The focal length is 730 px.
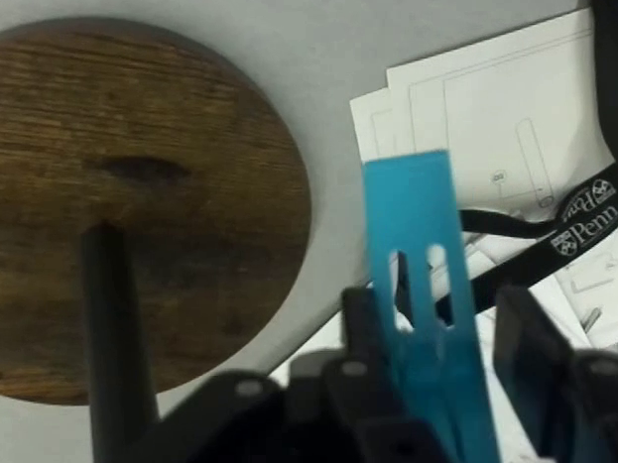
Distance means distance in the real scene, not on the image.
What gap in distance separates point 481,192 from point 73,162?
18.1 cm

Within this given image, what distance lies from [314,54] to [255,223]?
0.230 ft

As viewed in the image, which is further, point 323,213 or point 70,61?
point 323,213

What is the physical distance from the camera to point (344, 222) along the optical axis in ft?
1.058

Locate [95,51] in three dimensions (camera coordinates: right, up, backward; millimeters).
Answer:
(-70, 59, -240)

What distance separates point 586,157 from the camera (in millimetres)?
344

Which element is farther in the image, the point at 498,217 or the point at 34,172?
the point at 498,217

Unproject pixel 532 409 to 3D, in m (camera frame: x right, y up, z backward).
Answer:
(0.044, -0.035, -0.143)

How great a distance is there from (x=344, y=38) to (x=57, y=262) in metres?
0.139

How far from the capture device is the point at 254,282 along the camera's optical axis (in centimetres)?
30.6

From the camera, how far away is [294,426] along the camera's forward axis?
11.8 centimetres

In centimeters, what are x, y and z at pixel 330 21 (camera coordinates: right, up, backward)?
(0.8, 7.9, -27.5)

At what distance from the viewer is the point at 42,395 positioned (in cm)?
30.1

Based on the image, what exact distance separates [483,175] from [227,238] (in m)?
0.122

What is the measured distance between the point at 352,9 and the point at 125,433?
0.570ft

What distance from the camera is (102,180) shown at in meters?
0.263

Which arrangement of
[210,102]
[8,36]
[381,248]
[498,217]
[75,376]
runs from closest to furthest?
[381,248], [8,36], [210,102], [75,376], [498,217]

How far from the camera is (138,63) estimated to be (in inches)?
9.66

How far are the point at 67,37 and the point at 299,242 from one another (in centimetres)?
12.0

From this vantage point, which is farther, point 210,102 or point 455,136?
point 455,136

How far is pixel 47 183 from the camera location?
257 mm

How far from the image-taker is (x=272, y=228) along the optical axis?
0.295 meters

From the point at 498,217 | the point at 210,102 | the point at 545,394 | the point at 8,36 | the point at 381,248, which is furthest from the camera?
the point at 498,217
